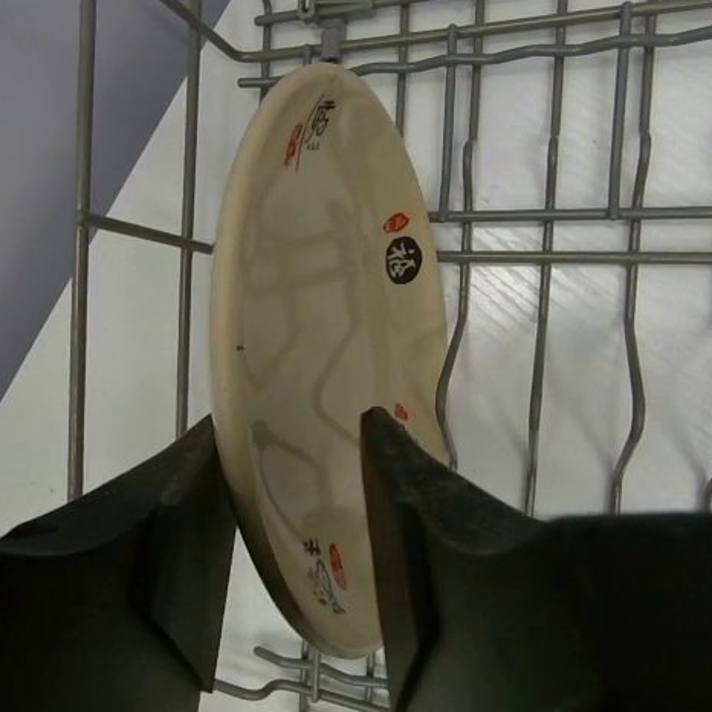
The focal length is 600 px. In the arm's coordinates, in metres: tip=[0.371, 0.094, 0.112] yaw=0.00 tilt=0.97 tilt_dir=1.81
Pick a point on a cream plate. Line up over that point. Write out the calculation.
Cream plate: pixel (327, 307)
Where the gripper would land: (300, 419)
Gap right in the image ≈ 0.002 m
Gap up in the image ≈ 0.029 m
Image right, in the arm's axes = (cos(yaw), sin(yaw)) = (cos(0.00), sin(0.00)) = (1.000, 0.000)
Image up, in the arm's axes = (-sin(yaw), cos(yaw)) = (0.000, 1.000)
Move = gap right × image right + gap up × image up = 0.002 × (1.000, 0.000) + 0.029 × (0.000, 1.000) = (0.002, 0.029) m
Target = tip + move = (0.371, 0.094) + (0.002, 0.029) = (0.373, 0.123) m
Distance to move = √(0.002² + 0.029²) = 0.029 m
Lined up already (within 0.02 m)? 0.029 ≥ 0.02, so no
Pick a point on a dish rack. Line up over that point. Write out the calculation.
Dish rack: pixel (330, 9)
Where the gripper would land: (300, 419)
Gap right in the image ≈ -0.019 m (measured in the arm's xy plane; from this camera angle, the point appears right of the landing spot)
Gap up in the image ≈ 0.158 m
Image right, in the arm's axes = (cos(yaw), sin(yaw)) = (cos(0.00), sin(0.00)) = (1.000, 0.000)
Image up, in the arm's axes = (-sin(yaw), cos(yaw)) = (0.000, 1.000)
Move = gap right × image right + gap up × image up = -0.019 × (1.000, 0.000) + 0.158 × (0.000, 1.000) = (-0.019, 0.158) m
Target = tip + move = (0.371, 0.094) + (-0.019, 0.158) = (0.352, 0.252) m
Distance to move = √((-0.019)² + 0.158²) = 0.159 m
Lined up already (within 0.02 m)? 0.159 ≥ 0.02, so no
